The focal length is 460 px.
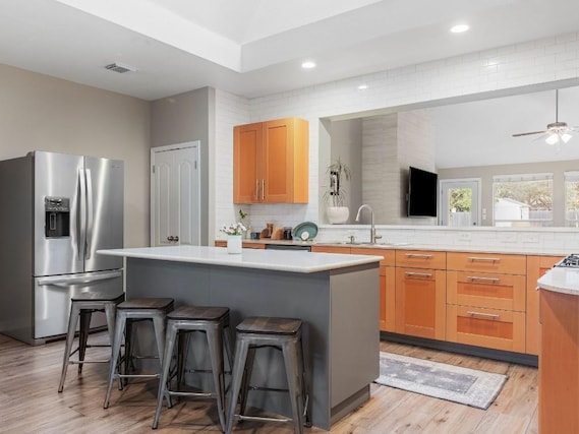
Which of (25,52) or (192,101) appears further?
(192,101)

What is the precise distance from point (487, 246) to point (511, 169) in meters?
6.54

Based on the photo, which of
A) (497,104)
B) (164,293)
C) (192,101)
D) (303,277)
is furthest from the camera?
(497,104)

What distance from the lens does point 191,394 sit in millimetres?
2595

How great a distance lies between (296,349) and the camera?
236cm

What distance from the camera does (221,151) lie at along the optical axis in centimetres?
547

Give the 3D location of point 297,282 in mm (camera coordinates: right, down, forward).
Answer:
(46, 373, 2629)

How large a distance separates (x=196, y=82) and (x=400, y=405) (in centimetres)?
390

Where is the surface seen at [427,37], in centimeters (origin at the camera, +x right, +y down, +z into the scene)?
(115, -150, 385)

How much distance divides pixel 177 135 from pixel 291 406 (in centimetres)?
404

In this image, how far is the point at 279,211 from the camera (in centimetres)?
562

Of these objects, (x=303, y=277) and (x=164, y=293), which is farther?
(x=164, y=293)

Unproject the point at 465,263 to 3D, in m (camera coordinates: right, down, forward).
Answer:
(1.46, 0.39, 3.84)

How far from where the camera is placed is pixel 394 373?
342 centimetres

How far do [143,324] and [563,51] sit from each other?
3.97 meters

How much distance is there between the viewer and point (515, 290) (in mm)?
3611

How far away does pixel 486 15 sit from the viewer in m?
3.45

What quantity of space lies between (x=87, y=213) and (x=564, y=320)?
409cm

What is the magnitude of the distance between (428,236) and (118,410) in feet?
10.4

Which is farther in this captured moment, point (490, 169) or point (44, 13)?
point (490, 169)

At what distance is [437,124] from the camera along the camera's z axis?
9.11 metres

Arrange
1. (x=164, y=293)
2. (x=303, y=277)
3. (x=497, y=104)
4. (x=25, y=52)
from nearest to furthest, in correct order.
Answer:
(x=303, y=277)
(x=164, y=293)
(x=25, y=52)
(x=497, y=104)

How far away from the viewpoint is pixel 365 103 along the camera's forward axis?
4860mm
